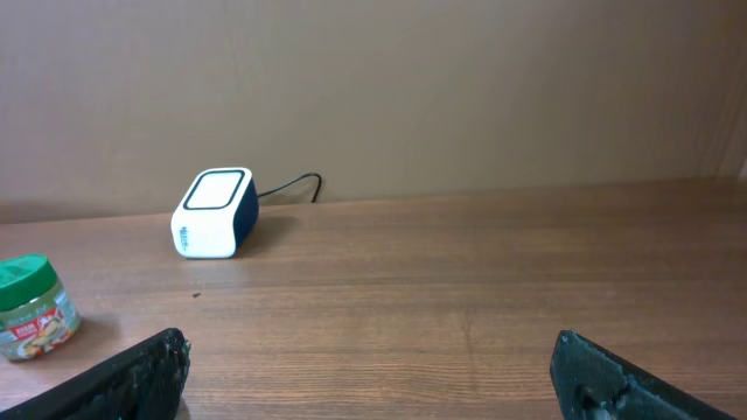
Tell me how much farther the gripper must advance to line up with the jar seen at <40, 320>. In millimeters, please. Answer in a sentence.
The fingertips would draw level with the jar seen at <40, 320> after a forward move of 206 millimeters.
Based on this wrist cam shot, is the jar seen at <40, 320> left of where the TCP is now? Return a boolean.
true
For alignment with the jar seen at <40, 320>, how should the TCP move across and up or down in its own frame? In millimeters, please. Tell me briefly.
Move 315 millimeters to the left and 173 millimeters down.
